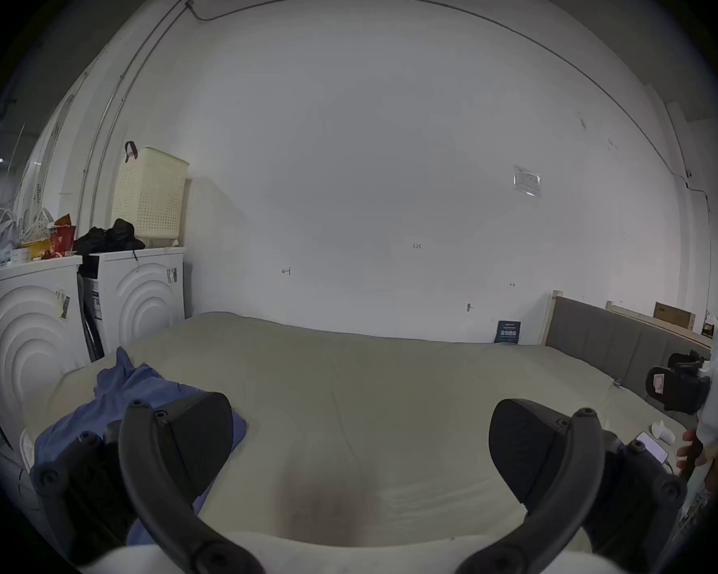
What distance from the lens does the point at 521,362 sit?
84.8cm

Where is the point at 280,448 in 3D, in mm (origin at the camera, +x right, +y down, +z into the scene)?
(-157, 317, 363)

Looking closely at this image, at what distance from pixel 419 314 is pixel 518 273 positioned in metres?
0.652

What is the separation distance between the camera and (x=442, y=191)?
3.534 feet

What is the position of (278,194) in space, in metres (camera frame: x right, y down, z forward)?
(-0.416, -0.481, 1.089)

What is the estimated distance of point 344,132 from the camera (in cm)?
103.7

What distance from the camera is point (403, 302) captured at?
45.51 inches

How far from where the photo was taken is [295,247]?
44.36 inches

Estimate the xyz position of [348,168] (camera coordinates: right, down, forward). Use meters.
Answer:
(-0.054, -0.601, 1.067)

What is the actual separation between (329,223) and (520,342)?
4.348ft

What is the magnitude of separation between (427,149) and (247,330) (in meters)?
1.264

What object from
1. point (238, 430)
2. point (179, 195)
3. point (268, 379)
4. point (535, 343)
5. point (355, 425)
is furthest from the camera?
point (535, 343)

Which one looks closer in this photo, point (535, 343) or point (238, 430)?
point (238, 430)

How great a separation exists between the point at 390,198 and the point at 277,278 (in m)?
0.700

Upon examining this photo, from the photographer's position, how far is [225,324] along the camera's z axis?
965mm

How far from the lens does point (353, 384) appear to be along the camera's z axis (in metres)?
0.648

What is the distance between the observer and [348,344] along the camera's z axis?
0.962 metres

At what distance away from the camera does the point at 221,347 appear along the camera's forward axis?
2.417ft

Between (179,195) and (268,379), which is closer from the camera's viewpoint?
(268,379)

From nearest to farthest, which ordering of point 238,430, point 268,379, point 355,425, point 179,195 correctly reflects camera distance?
point 238,430 → point 355,425 → point 268,379 → point 179,195

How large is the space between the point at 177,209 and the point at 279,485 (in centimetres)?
137.9

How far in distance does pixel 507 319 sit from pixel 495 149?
1009mm

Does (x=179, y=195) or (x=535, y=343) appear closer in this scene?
(x=179, y=195)
